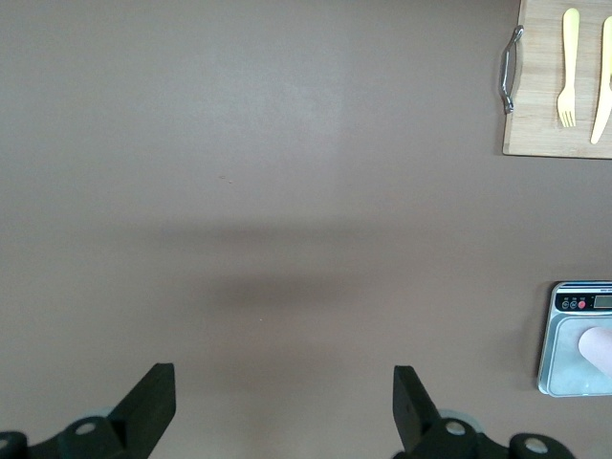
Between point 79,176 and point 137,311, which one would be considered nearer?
point 79,176

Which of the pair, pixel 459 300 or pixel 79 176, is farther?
pixel 459 300

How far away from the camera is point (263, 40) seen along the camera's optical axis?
496mm

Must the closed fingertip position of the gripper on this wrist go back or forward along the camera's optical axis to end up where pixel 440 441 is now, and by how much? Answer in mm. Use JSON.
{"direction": "back", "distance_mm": 65}

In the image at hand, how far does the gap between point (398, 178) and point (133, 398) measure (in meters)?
0.491

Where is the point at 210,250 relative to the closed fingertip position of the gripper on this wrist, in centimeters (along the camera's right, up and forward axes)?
(-13.4, 3.8, 38.0)

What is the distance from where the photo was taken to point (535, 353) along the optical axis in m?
0.635

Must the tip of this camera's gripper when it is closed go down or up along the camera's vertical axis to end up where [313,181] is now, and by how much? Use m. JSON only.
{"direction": "up", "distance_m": 0.138}

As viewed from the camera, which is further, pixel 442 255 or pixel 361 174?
pixel 442 255

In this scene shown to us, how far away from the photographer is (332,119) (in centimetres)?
52.5

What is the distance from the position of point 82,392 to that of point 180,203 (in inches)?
13.22

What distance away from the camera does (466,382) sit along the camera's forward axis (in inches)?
24.90

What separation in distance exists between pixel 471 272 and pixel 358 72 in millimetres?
355

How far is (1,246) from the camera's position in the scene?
51.3 cm

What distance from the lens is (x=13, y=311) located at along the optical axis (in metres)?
0.533

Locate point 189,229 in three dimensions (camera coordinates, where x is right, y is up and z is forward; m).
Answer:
(-0.172, 0.005, 0.535)

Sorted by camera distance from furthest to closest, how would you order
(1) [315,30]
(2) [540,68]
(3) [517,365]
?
(3) [517,365] > (2) [540,68] > (1) [315,30]

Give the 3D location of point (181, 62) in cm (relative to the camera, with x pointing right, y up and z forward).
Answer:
(-17.0, 22.8, 49.1)

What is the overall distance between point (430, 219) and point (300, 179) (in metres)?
0.210

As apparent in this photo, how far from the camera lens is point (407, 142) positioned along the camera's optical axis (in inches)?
21.36

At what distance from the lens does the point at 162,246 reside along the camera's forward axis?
0.536m

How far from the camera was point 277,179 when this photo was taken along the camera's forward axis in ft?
1.753

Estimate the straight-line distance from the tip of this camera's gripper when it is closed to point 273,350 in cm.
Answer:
44.1

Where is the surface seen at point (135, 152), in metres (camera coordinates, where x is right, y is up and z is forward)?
(-0.239, 0.112, 0.507)

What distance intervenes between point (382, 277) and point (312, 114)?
26.8 cm

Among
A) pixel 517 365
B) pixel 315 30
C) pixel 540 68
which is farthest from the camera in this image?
pixel 517 365

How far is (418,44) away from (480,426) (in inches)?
25.23
